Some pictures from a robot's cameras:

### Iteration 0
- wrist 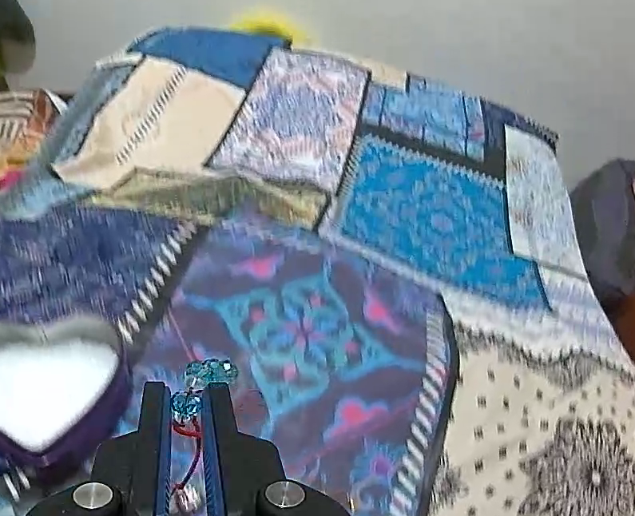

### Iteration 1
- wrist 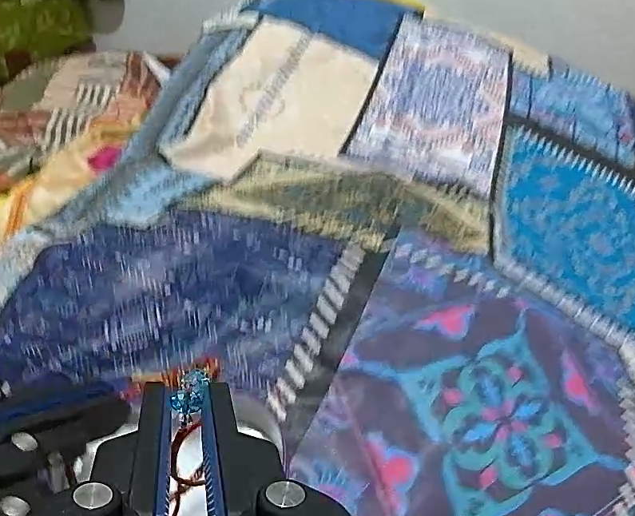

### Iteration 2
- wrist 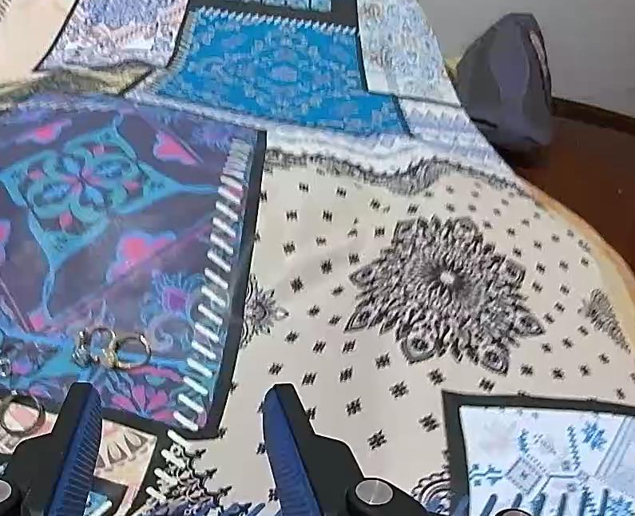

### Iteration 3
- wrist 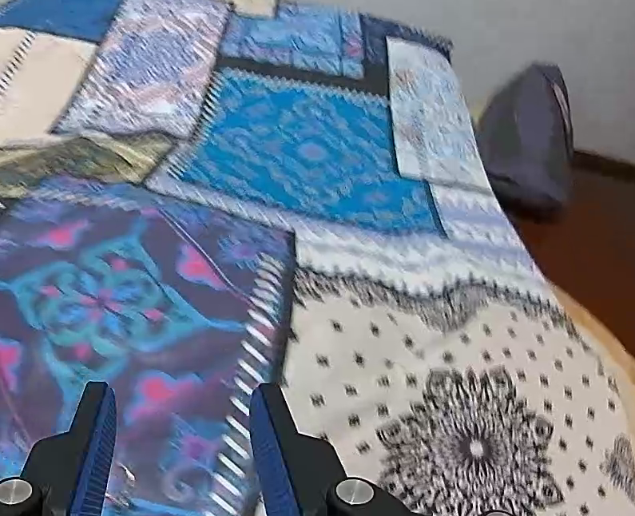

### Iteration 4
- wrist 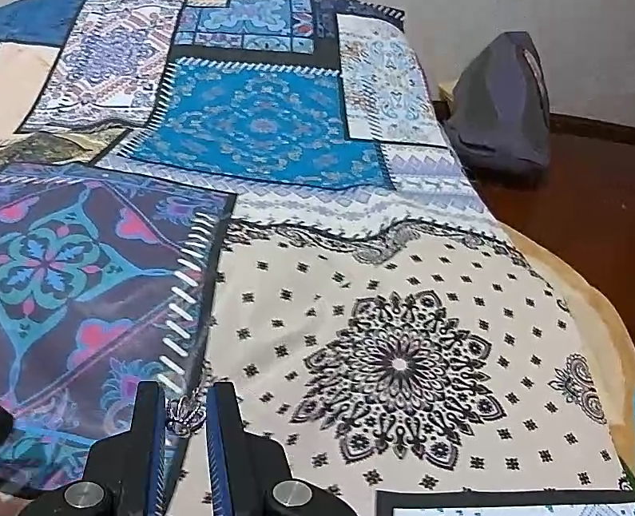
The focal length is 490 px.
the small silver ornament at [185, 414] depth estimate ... 24cm
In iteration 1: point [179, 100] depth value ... 52cm
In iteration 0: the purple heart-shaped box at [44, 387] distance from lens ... 24cm
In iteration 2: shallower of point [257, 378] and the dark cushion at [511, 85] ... point [257, 378]
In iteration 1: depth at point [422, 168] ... 51cm
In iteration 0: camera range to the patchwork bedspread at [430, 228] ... 58cm
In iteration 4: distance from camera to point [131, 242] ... 29cm
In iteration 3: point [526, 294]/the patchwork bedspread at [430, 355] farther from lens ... point [526, 294]
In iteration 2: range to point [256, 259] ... 26cm
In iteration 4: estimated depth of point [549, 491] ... 17cm
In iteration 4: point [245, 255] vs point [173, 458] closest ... point [173, 458]
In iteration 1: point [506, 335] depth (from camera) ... 27cm
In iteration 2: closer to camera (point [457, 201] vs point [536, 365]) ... point [536, 365]
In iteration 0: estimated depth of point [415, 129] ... 70cm
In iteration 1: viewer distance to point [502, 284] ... 31cm
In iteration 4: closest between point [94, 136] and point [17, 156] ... point [17, 156]
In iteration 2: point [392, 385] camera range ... 18cm
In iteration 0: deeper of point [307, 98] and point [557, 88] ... point [557, 88]
